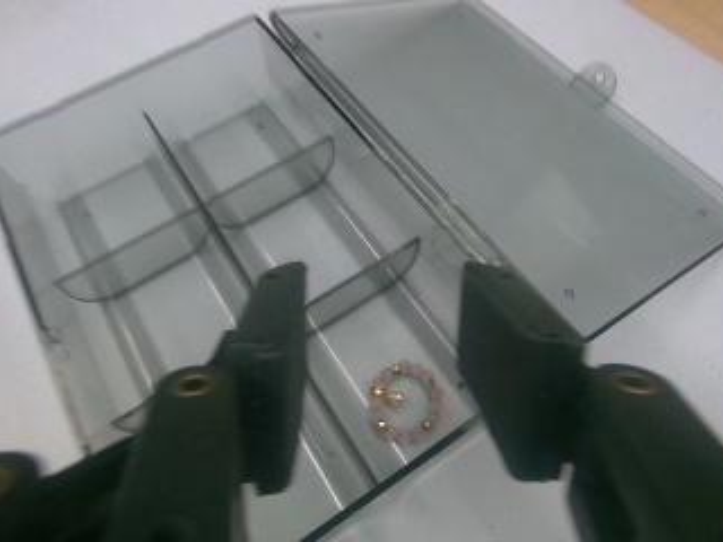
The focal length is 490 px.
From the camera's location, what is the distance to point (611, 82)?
24.0 cm

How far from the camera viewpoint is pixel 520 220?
0.212m

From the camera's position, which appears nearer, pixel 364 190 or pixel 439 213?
pixel 439 213

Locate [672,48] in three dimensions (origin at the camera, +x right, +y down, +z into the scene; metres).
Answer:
(0.160, -0.115, 0.261)

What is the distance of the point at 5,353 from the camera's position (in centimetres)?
18.5

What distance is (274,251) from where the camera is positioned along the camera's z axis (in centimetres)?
20.2

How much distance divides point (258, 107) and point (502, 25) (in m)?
0.139

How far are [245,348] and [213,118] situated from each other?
0.623ft

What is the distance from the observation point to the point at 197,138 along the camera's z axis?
0.763 ft

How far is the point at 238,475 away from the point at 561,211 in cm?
19.3

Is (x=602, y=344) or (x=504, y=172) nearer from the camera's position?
(x=602, y=344)

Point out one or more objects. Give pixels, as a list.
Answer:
- clear smoky organiser box [10, 208]

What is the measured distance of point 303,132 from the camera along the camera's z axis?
0.231 m

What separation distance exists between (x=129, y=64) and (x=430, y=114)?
0.547ft

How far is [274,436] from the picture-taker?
0.073 m

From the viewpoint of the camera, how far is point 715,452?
0.187ft

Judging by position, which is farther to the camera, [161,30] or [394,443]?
[161,30]

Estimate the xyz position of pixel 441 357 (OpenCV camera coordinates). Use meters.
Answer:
(0.029, 0.032, 0.182)
